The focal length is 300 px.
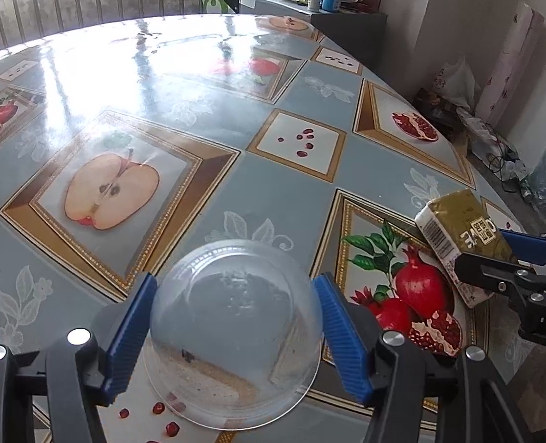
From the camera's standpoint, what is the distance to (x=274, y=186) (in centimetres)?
20.0

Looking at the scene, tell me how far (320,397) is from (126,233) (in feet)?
0.454

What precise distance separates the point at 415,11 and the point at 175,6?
1.619 m

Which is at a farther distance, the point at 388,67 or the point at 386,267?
the point at 388,67

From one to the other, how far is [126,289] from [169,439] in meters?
0.080

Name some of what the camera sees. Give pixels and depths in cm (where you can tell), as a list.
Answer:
- clear plastic cup [236,331]
- table [183,82]: 26.8 cm

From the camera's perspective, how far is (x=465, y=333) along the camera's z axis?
0.153 metres

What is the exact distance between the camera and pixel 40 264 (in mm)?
135

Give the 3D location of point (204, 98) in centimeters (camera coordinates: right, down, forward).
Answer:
(-6.1, -11.2, 25.3)

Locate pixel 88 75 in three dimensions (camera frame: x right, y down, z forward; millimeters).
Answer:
(-206, -167, 266)

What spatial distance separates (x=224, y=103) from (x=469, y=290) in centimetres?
24.3

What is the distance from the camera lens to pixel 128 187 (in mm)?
181

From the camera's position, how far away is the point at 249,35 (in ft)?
1.210

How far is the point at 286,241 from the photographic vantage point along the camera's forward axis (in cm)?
17.6

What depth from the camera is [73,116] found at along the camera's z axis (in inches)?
8.59

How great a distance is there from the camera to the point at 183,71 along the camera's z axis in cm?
28.3

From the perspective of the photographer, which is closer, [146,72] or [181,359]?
[181,359]

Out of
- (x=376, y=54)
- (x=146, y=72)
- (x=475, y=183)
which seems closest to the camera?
(x=475, y=183)
